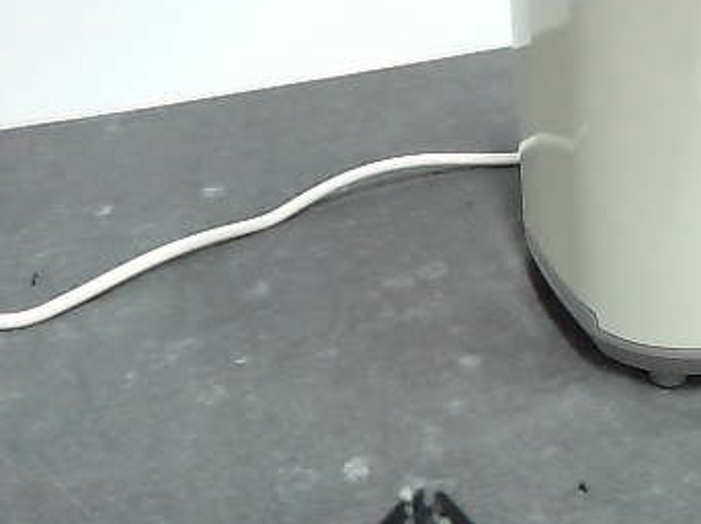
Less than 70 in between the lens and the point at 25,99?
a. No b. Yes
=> b.
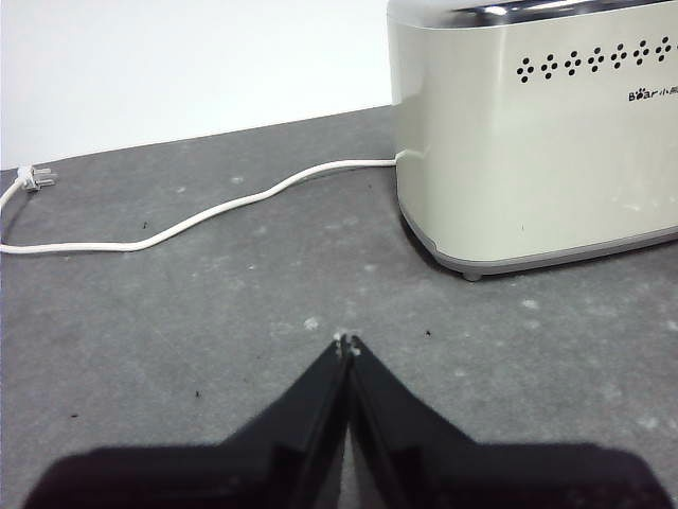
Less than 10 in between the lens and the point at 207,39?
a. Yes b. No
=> b.
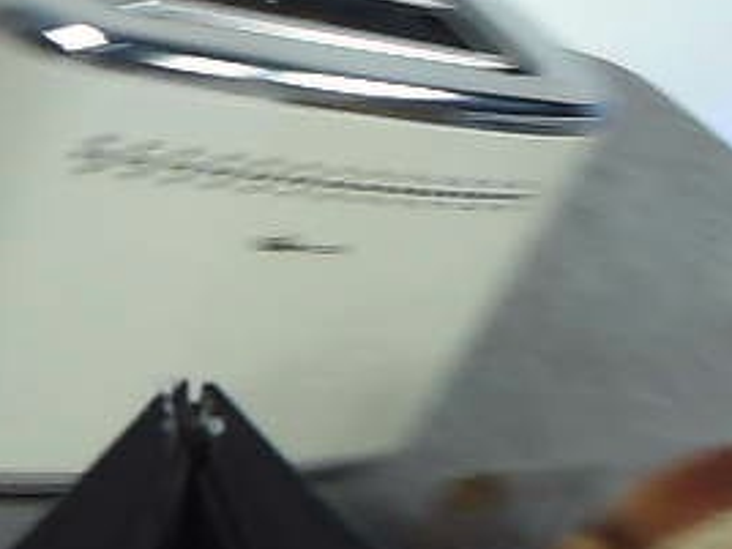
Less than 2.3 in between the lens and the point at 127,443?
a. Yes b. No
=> b.
